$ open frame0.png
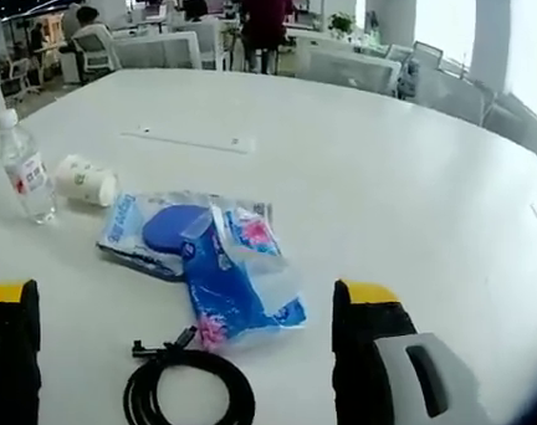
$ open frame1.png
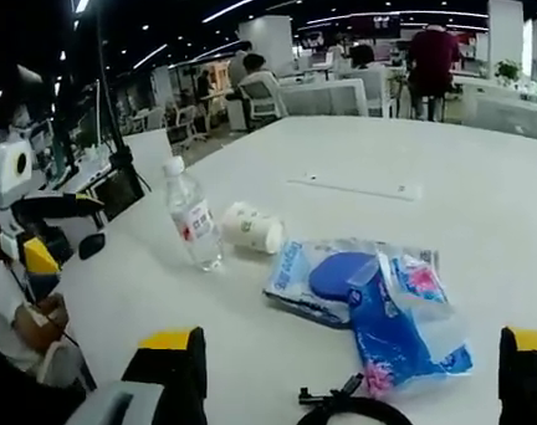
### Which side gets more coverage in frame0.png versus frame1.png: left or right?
right

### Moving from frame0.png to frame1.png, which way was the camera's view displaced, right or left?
left

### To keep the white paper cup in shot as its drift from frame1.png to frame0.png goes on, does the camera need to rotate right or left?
left

